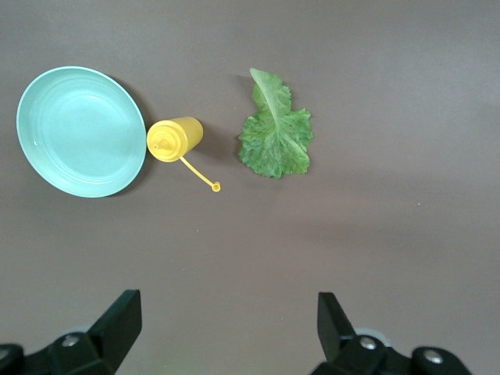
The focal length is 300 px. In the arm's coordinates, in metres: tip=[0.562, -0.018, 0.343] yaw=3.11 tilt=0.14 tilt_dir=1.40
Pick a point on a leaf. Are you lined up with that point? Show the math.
Leaf: pixel (276, 136)
Going straight down, the gripper lands at: (247, 172)
Gap right in the image ≈ 0.046 m
Gap up in the image ≈ 0.060 m
Image right, in the arm's axes = (cos(yaw), sin(yaw)) = (cos(3.11), sin(3.11)) = (-1.000, 0.032)
Image up, in the arm's axes = (-sin(yaw), cos(yaw)) = (-0.032, -1.000)
Move = gap right × image right + gap up × image up = 0.046 × (-1.000, 0.032) + 0.060 × (-0.032, -1.000) = (-0.048, -0.059) m
Goal = tip + move = (0.562, -0.018) + (-0.048, -0.059) = (0.514, -0.077) m
Distance to move = √((-0.048)² + (-0.059)²) = 0.076 m
Lined up (within 0.02 m)? 0.076 ≥ 0.02, so no
